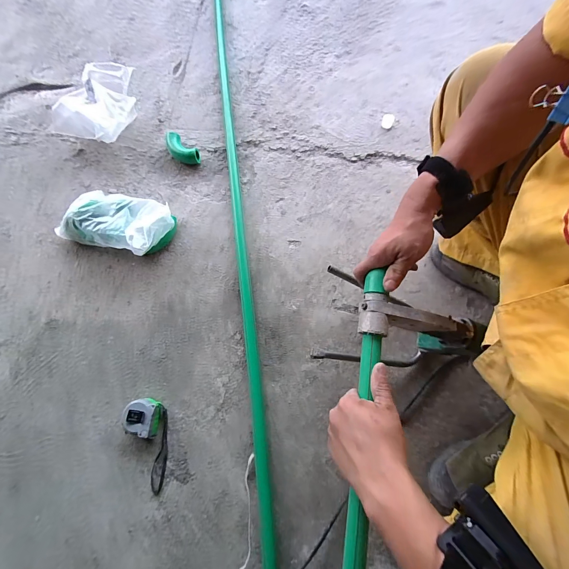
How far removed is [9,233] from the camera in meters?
0.667

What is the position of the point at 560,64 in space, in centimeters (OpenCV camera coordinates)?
(26.2, -20.9, 26.5)

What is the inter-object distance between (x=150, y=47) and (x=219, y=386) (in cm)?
100.9

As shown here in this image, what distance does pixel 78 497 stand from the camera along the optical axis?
51.7 cm

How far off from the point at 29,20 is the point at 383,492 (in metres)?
1.453

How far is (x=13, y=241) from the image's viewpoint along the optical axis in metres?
0.662

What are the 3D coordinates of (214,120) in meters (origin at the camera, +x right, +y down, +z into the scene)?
(-0.190, -0.442, 0.754)

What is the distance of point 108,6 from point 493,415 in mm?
1539

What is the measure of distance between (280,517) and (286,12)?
51.53 inches

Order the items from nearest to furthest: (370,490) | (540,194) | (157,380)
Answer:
(540,194) → (370,490) → (157,380)

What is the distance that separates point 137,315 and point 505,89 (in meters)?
0.696

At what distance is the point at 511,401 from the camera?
0.306m

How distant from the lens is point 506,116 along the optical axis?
29.7cm

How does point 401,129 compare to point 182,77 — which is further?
point 182,77

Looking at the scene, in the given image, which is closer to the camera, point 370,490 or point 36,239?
point 370,490

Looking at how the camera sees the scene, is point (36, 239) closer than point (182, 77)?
Yes

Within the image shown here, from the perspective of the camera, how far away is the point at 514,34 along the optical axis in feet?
2.614

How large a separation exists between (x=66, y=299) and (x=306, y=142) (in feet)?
2.224

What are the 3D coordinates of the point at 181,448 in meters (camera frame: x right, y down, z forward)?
(-0.200, 0.317, 0.540)

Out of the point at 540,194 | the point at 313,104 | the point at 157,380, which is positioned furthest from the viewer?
the point at 313,104

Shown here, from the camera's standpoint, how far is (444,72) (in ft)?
2.477

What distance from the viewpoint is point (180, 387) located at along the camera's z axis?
569 millimetres

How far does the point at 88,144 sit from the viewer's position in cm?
73.1
